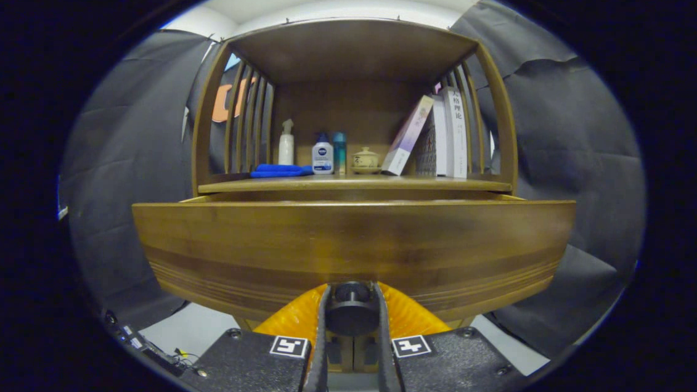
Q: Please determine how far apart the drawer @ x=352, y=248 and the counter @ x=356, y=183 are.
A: 13.5 cm
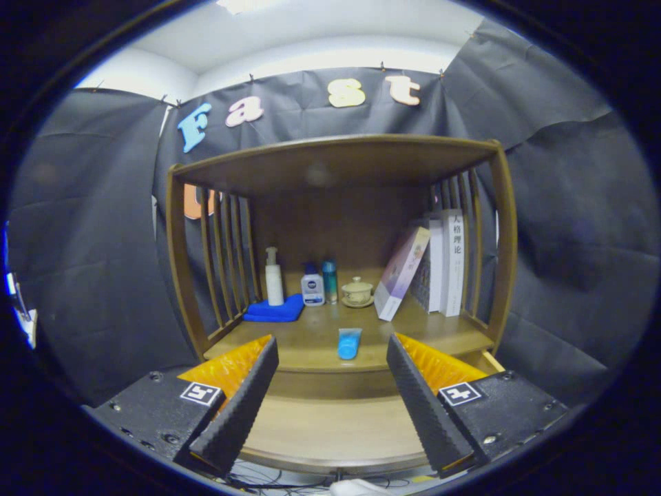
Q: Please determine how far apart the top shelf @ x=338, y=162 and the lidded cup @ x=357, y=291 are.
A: 35.4 cm
